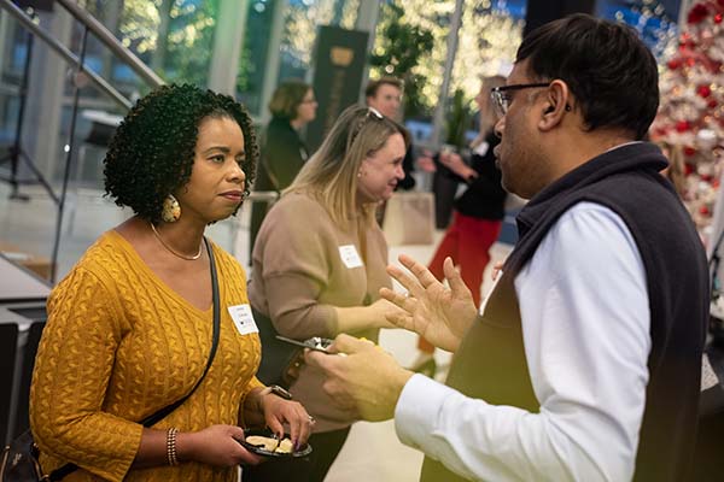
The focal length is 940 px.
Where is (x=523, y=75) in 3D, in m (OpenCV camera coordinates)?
(0.24, -0.25, 1.43)

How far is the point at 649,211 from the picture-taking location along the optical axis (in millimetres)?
1271

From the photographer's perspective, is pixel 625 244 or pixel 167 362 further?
pixel 167 362

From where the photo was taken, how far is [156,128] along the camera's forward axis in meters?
1.90

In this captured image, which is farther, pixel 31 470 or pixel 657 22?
pixel 657 22

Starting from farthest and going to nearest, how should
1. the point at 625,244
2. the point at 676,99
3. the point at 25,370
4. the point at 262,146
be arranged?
the point at 676,99
the point at 262,146
the point at 25,370
the point at 625,244

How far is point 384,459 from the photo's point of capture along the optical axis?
172 inches

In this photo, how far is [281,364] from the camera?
273 cm

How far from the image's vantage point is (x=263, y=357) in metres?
2.76

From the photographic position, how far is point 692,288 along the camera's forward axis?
1.31 meters

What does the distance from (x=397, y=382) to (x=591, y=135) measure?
46cm

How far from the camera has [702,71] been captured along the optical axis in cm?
768

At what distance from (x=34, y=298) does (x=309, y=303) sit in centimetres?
100

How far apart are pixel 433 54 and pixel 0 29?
5737 millimetres

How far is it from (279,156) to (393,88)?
3.51 ft

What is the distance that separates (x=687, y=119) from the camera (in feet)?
25.6

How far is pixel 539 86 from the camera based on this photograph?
140 centimetres

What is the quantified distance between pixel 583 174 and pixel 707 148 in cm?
646

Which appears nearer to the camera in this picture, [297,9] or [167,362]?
[167,362]

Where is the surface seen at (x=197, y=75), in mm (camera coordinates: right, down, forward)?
(-1842, -1855, 10539)

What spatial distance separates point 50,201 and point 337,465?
229 inches

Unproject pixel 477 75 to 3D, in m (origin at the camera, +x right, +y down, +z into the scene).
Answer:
(1.56, -2.25, 12.77)

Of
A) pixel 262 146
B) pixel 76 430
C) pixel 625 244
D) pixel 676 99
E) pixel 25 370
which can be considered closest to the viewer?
pixel 625 244
